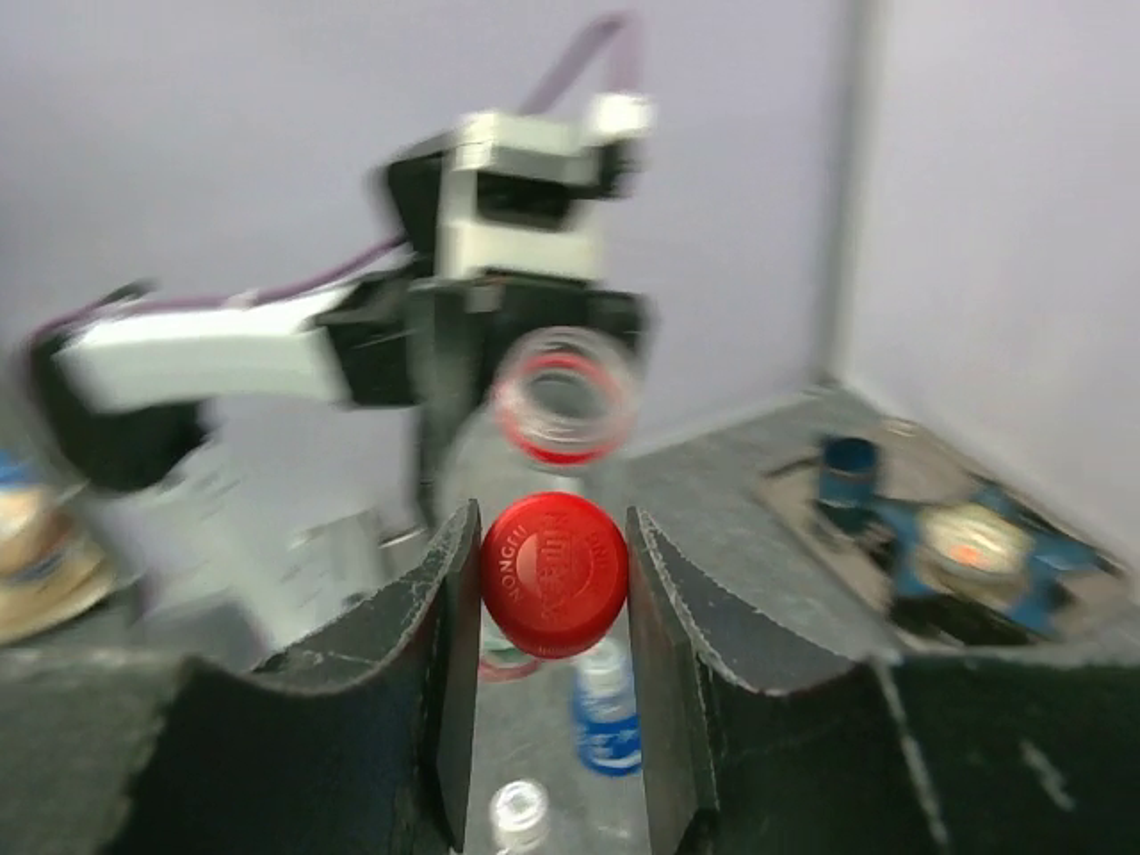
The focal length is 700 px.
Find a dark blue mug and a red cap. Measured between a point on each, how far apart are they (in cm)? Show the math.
Dark blue mug: pixel (845, 488), depth ~ 81.0 cm
Red cap: pixel (556, 560), depth ~ 13.1 cm
Difference in the image plane ~ 33.0 cm
Depth difference = 81.0 - 13.1 = 67.9 cm
Distance = sqrt(difference in the image plane**2 + depth difference**2) = sqrt(33.0**2 + 67.9**2) = 75.5 cm
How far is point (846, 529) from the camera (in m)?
0.811
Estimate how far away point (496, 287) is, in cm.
26.2
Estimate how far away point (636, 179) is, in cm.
83.6
